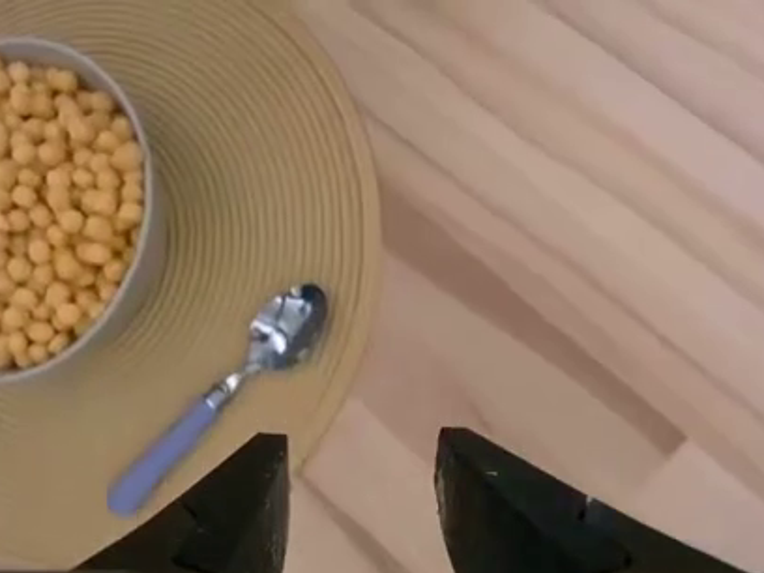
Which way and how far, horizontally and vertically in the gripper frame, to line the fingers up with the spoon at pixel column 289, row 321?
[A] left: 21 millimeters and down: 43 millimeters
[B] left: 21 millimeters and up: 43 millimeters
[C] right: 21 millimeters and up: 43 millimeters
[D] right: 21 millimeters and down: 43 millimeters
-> [A]
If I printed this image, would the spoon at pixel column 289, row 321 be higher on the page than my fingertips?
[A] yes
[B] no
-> [A]
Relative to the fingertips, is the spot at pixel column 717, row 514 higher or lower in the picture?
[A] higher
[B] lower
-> [B]
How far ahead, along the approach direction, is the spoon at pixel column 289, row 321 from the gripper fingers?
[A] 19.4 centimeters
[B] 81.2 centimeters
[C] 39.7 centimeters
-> [A]
